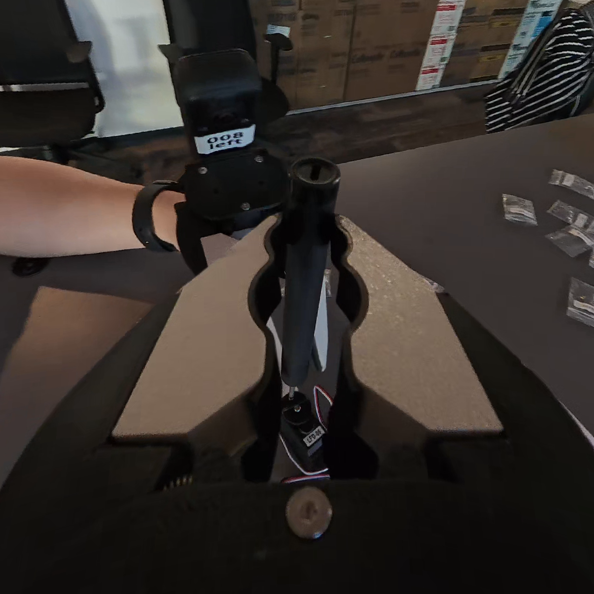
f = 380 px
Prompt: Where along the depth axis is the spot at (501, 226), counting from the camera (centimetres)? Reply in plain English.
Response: Seen from the camera, the spot at (501, 226) lies at a depth of 46.6 cm.

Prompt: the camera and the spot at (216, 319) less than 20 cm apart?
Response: Yes

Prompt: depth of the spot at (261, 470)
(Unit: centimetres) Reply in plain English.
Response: The spot at (261, 470) sits 29.2 cm from the camera.

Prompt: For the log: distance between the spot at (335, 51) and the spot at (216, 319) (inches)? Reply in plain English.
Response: A straight line from the spot at (335, 51) to the spot at (216, 319) would be 116.4 in long.

